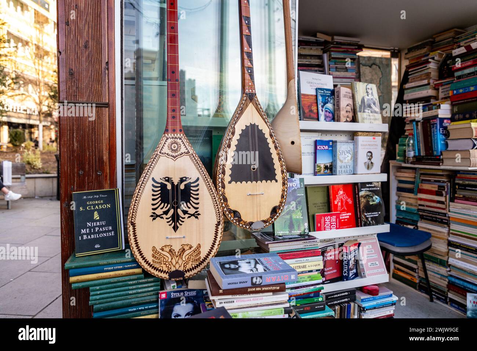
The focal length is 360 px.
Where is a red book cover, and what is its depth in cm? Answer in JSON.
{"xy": [343, 204], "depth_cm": 156.5}
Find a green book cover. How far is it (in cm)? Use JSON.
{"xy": [106, 282], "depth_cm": 105.2}
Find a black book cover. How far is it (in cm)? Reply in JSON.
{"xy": [98, 221], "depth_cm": 113.4}
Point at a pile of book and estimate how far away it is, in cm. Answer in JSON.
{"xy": [434, 226], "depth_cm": 206.2}
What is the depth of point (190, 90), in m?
1.391
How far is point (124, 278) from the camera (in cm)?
106.9
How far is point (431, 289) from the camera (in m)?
2.061
